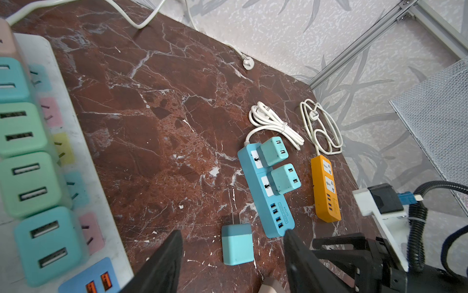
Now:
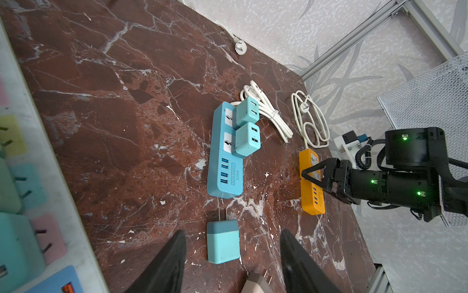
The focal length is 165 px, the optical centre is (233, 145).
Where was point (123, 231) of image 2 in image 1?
[148, 231]
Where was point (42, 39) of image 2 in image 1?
[84, 71]
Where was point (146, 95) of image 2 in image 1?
[165, 112]
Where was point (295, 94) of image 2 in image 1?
[303, 103]
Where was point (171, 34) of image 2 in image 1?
[185, 57]
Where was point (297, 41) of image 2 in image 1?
[303, 52]
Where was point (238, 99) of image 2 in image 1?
[248, 110]
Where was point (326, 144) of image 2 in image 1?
[339, 151]
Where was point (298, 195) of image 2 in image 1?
[311, 201]
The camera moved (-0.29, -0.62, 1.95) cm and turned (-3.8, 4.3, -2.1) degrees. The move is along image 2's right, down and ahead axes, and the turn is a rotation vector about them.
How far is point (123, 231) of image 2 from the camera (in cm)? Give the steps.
In image 1: (148, 231)
Lens distortion: small, but non-square pixels can throw off triangulation
Depth by eye ≈ 17.8 cm
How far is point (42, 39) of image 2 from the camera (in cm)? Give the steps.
In image 1: (84, 71)
Lens distortion: small, but non-square pixels can throw off triangulation
Depth by eye ≈ 19.5 cm
